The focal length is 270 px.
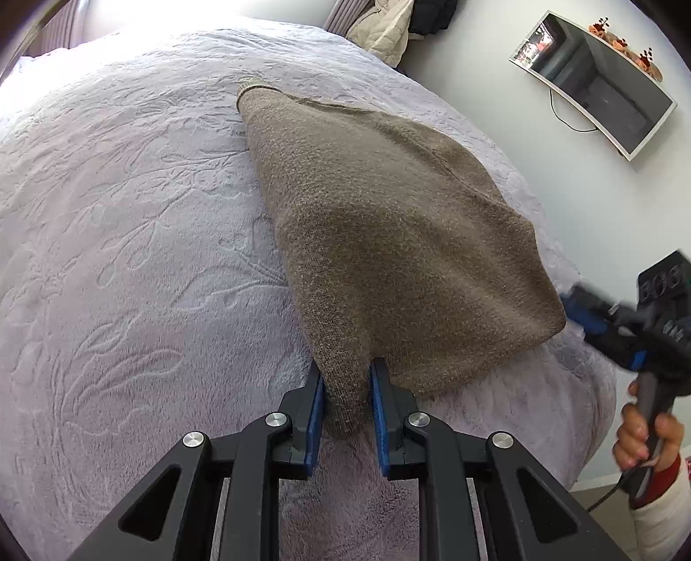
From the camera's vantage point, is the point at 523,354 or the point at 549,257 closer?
the point at 523,354

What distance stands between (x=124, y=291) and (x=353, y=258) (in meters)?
0.115

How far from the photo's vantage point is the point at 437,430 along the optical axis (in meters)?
0.069

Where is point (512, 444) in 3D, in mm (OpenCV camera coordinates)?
(49, 47, 58)

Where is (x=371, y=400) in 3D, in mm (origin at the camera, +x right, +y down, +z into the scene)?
(11, 50, 106)

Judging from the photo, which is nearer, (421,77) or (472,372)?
(472,372)

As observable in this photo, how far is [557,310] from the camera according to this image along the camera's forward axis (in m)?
0.163

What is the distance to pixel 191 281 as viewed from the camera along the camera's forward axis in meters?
0.119

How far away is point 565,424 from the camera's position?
0.156m

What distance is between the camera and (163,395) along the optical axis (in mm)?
85

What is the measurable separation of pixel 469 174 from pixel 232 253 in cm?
21.1

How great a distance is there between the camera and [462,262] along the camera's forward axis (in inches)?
6.14

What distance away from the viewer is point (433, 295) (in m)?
0.138

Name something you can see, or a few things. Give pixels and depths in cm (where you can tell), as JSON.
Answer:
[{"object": "brown knit garment", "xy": [392, 243], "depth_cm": 13.2}, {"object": "pale lilac bed cover", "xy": [125, 217], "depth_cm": 12.4}, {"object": "mounted screen", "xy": [593, 85]}]

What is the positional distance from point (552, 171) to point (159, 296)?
132.0 cm

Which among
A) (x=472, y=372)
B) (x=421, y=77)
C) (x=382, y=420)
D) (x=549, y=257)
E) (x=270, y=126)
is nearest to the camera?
(x=382, y=420)

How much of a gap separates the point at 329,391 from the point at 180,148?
21.8 centimetres

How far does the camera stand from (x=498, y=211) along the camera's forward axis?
0.598 ft
